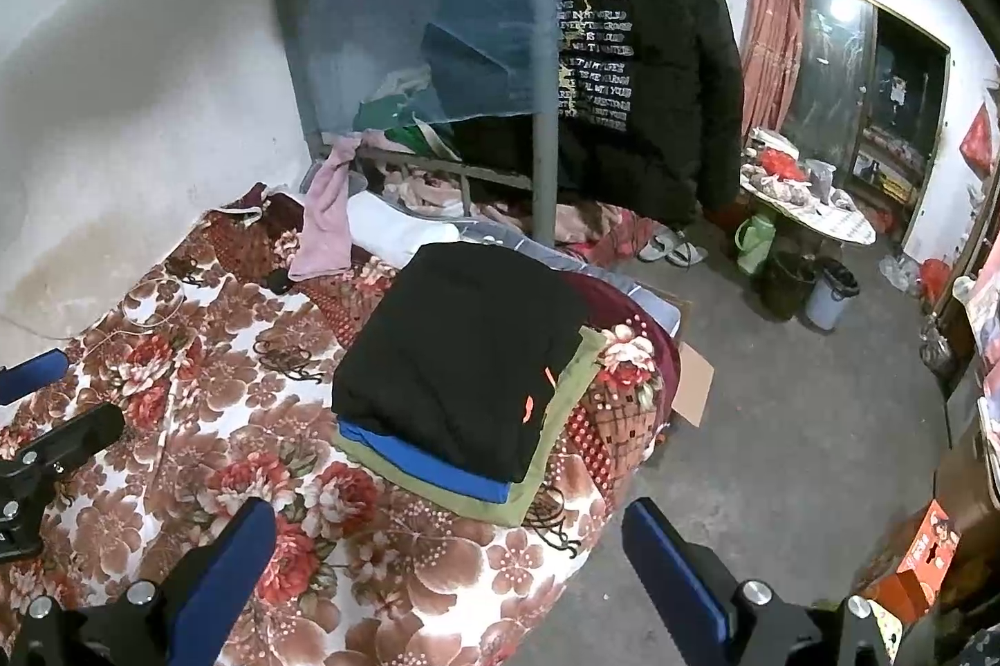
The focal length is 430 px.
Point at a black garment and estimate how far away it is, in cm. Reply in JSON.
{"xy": [443, 370], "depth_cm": 51.8}
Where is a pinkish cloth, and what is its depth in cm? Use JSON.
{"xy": [323, 242], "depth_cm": 103.7}
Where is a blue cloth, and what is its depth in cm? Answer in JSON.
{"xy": [431, 470], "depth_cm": 55.4}
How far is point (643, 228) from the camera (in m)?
1.24
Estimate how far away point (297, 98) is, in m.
1.07
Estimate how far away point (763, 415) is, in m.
1.28
